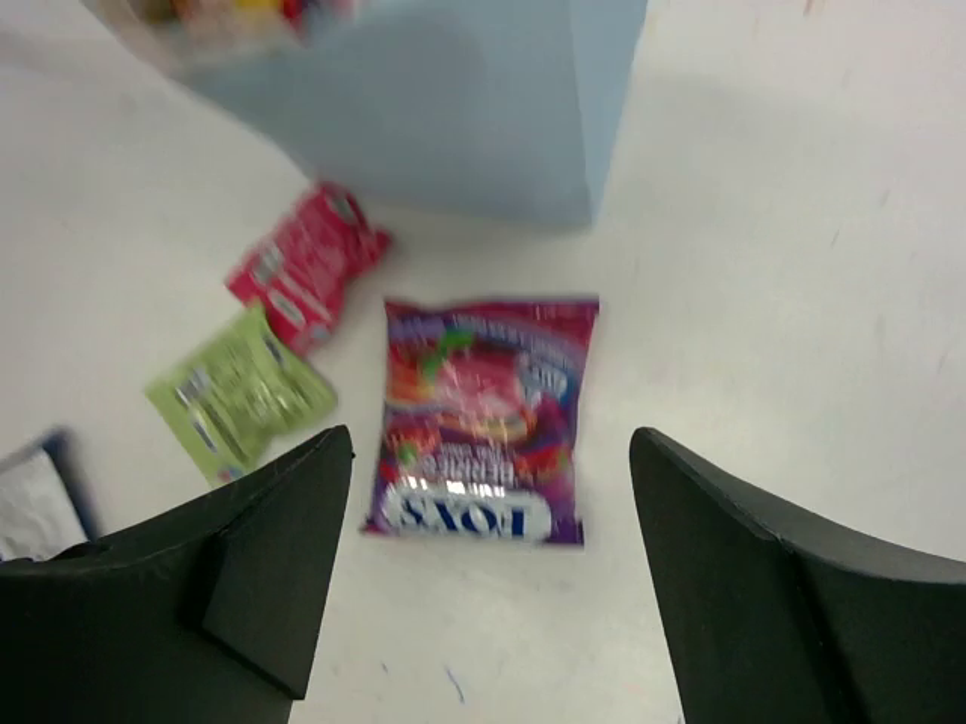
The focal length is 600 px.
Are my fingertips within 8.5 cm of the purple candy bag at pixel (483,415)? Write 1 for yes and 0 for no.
0

